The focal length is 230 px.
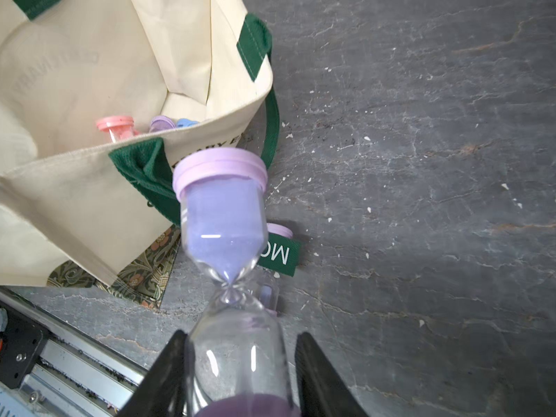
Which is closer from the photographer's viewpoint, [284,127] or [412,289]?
[412,289]

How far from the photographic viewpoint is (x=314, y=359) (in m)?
0.078

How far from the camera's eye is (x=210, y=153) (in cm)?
9.5

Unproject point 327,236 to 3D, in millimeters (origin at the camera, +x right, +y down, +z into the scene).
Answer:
(60, 34, 312)

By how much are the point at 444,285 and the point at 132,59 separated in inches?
17.93

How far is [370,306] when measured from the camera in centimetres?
27.8

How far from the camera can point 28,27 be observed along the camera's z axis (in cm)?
19.0

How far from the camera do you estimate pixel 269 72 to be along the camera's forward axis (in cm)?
18.9

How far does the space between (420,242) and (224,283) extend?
28.2 cm

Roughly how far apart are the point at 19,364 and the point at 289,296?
375 millimetres

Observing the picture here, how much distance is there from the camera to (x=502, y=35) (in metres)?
0.409

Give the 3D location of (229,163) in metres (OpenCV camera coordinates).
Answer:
(-0.021, -0.017, 0.096)

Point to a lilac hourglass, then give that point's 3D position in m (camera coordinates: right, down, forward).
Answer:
(225, 224), at (-0.022, 0.006, 0.091)

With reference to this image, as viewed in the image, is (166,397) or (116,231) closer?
(166,397)

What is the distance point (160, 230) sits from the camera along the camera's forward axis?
0.796ft

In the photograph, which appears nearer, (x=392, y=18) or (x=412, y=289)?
(x=412, y=289)

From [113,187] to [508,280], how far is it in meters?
0.393

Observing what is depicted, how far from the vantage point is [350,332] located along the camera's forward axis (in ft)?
0.885
